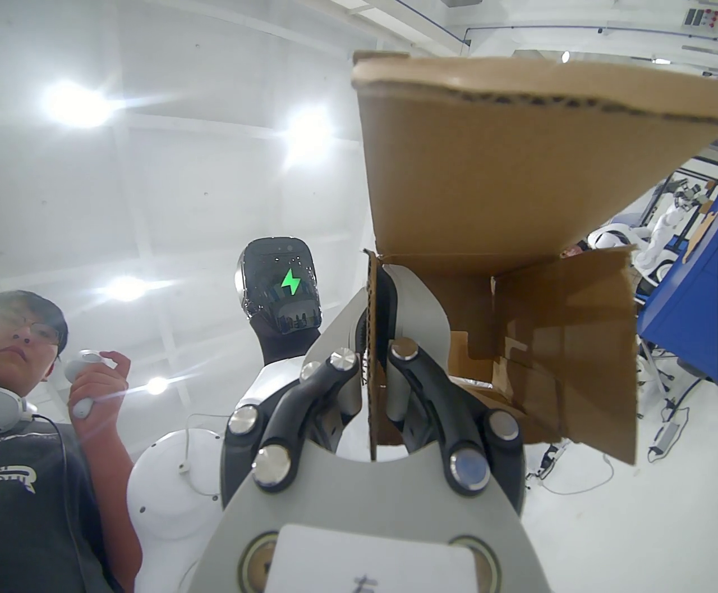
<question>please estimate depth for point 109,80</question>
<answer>approximately 106.8 in</answer>
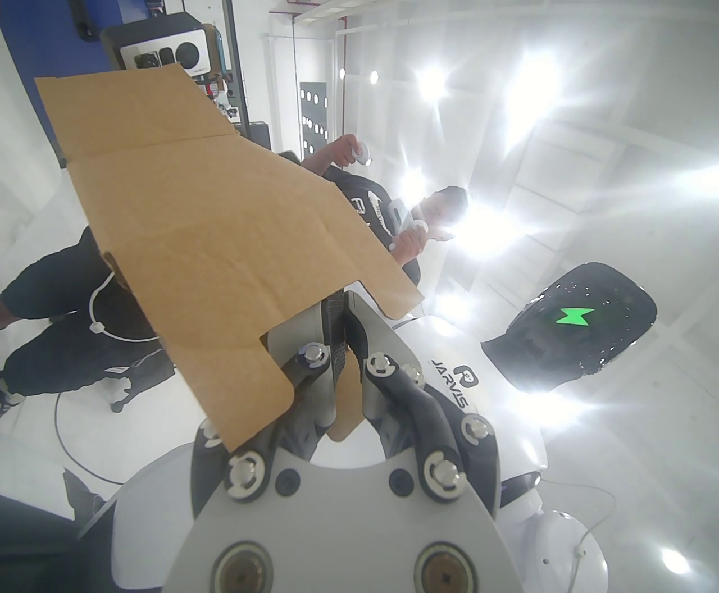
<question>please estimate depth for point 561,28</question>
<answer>approximately 119.7 in</answer>
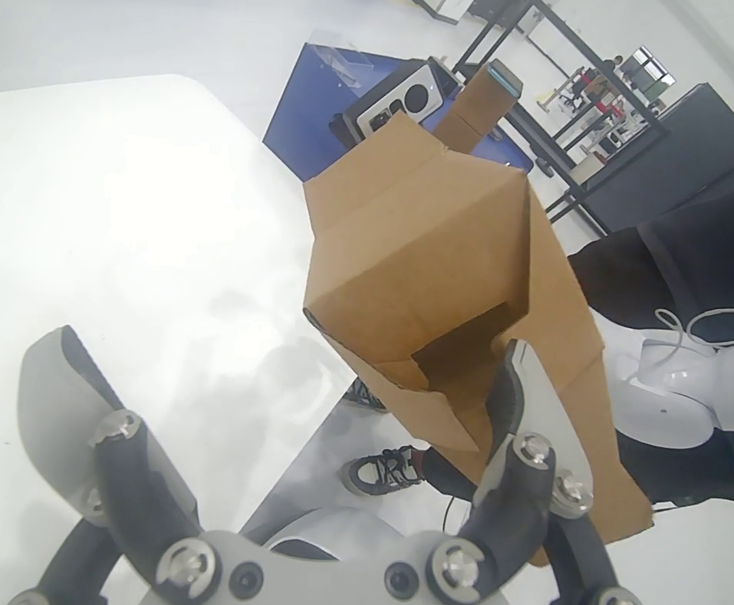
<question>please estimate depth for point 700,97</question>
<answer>approximately 129.4 in</answer>
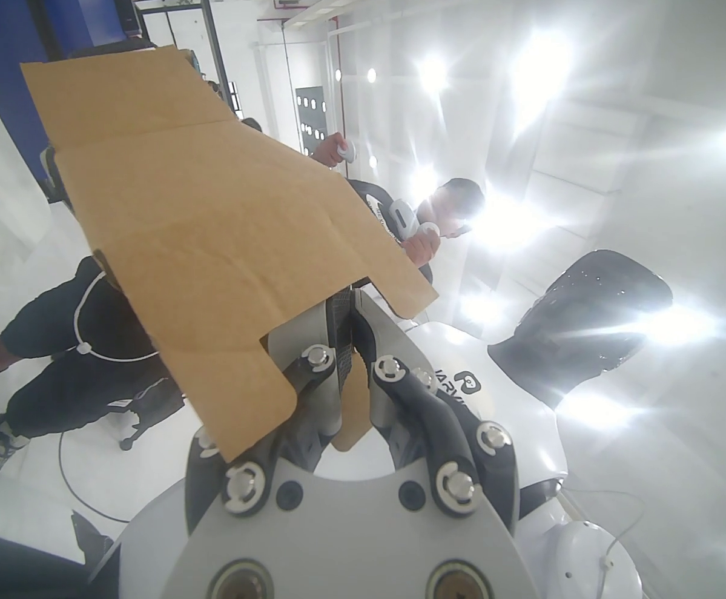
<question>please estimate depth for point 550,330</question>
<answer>approximately 18.6 in</answer>
